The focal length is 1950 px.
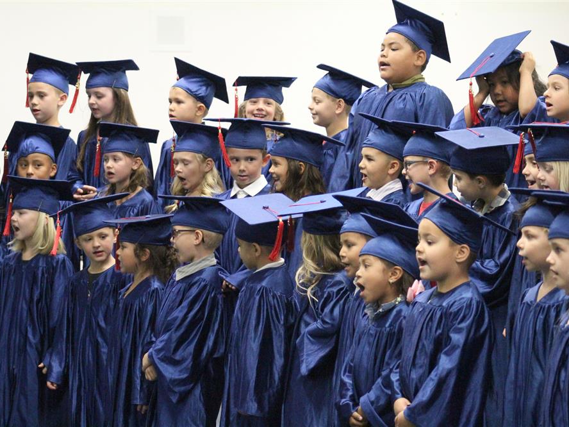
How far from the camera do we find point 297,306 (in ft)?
30.0

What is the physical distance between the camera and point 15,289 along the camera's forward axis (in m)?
11.2

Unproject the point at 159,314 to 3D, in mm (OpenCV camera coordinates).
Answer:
(-633, 510, 9836)

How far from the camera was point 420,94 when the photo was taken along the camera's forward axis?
10.2 meters

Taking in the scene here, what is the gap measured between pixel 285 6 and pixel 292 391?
8.53m

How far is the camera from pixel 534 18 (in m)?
16.3

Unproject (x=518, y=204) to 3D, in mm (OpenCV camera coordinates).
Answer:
(1000, -37, 8308)

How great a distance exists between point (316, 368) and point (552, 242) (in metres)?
2.41

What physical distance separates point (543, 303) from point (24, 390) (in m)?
4.79

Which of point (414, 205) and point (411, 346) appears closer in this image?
point (411, 346)

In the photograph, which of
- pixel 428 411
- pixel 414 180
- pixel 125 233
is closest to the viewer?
pixel 428 411

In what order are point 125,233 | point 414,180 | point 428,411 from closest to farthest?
point 428,411
point 414,180
point 125,233

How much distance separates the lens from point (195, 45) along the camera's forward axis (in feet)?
56.0

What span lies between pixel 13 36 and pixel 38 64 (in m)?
3.80

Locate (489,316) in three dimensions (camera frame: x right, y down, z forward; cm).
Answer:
(77, 38, 729)

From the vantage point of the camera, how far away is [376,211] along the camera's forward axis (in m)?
8.30

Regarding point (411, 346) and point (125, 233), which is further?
point (125, 233)

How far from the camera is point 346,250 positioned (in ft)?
27.6

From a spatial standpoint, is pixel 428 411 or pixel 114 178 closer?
pixel 428 411

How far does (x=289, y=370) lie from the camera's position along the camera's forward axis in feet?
29.5

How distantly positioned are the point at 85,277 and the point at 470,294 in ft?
13.4

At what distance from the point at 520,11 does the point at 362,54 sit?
1.43m

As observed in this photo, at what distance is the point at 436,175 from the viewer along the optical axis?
876 centimetres
